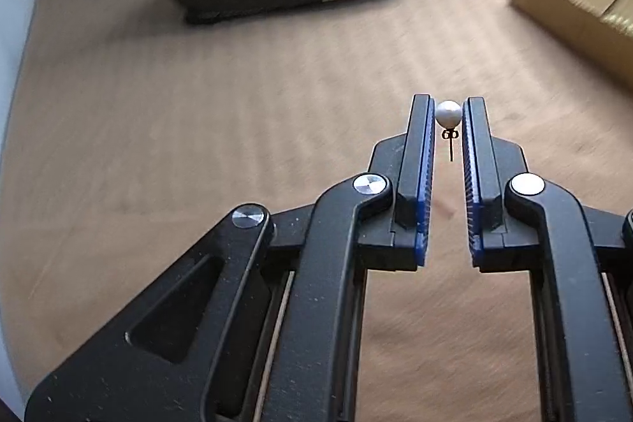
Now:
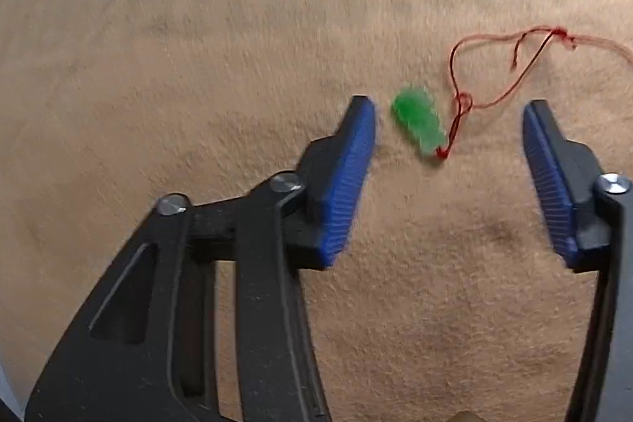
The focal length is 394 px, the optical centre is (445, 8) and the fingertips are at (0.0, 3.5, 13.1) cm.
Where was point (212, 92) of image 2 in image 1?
[160, 249]
